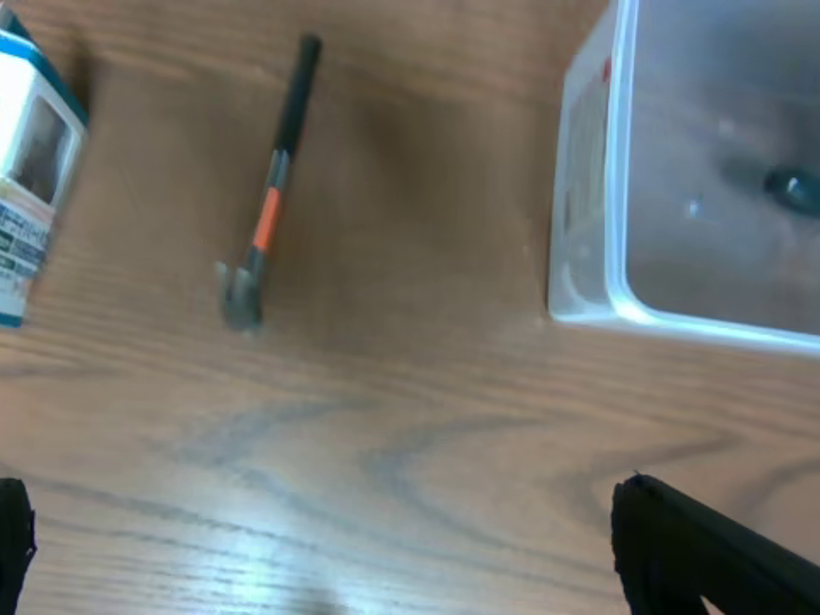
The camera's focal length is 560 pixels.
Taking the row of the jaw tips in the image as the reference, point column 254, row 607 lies below it.
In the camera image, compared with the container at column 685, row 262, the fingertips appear lower.
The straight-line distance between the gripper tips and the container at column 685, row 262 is 321 millimetres.
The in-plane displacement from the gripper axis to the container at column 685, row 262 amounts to 208 millimetres right and 48 millimetres down.
